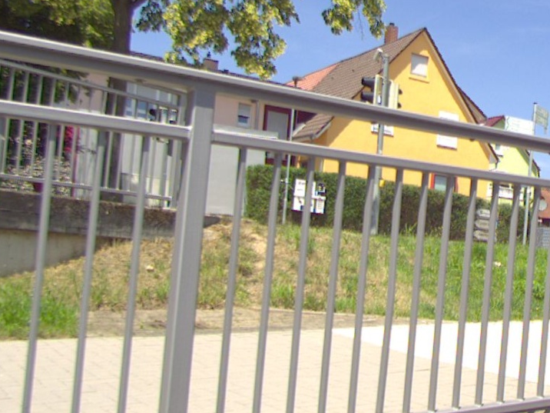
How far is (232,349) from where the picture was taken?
5.64 m

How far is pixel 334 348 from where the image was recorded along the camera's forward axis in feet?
18.8

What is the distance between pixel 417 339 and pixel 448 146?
98.9ft

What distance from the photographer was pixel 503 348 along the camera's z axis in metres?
5.98

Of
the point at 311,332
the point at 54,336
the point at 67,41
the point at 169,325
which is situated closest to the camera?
the point at 67,41

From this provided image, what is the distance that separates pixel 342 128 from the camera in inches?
1313

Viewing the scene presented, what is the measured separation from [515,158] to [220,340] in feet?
187

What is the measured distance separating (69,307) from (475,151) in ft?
103

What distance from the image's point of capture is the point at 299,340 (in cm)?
614

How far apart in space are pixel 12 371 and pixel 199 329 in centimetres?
206

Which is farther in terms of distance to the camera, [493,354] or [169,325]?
[169,325]

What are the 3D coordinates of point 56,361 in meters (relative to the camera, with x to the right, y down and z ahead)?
(-1.28, 0.91, 4.99)

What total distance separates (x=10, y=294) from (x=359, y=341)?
9.44 feet

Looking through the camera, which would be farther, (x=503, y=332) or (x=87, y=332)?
(x=503, y=332)

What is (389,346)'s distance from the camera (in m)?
5.92

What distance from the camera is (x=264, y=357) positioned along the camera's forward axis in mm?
5349

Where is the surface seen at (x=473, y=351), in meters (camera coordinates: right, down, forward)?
(1.53, 1.07, 5.70)

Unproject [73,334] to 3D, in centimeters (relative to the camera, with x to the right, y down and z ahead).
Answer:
(-140, 90, 591)

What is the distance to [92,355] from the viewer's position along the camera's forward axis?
521 centimetres

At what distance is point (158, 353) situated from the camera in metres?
5.30

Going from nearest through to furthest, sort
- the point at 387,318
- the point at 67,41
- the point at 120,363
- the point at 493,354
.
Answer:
1. the point at 67,41
2. the point at 120,363
3. the point at 493,354
4. the point at 387,318

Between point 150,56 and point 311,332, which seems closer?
point 150,56

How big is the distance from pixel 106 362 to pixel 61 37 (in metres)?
3.04
